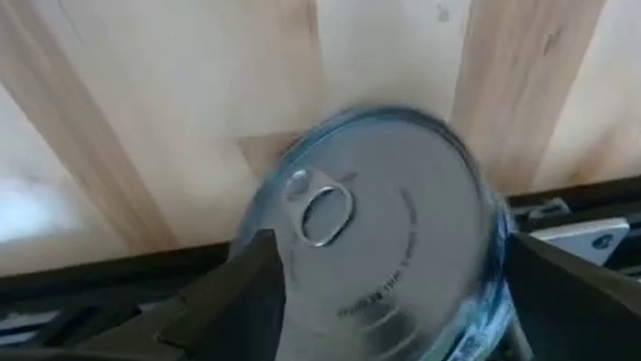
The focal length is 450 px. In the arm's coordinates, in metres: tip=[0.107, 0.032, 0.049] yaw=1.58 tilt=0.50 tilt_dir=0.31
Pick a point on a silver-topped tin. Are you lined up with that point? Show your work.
Silver-topped tin: at (375, 252)
Going straight down, the gripper lands at: (370, 129)
Offset right in the image: about -0.004 m
Offset up in the image: about -0.015 m
Image right, in the arm's axes = (cos(yaw), sin(yaw)) = (cos(1.58), sin(1.58)) = (-0.009, 1.000)
Image up, in the arm's axes = (-sin(yaw), cos(yaw)) = (-1.000, -0.009)
Move = offset right * image right + offset up * image up = -0.004 * (-0.009, 1.000) + (-0.015) * (-1.000, -0.009) = (0.015, -0.004) m
New position = tip + move = (0.107, 0.032) + (0.015, -0.004) = (0.122, 0.028) m
Length of the move = sqrt(0.015^2 + (-0.004)^2) = 0.016 m
Lined up (within 0.02 m)? 0.016 < 0.02, so yes
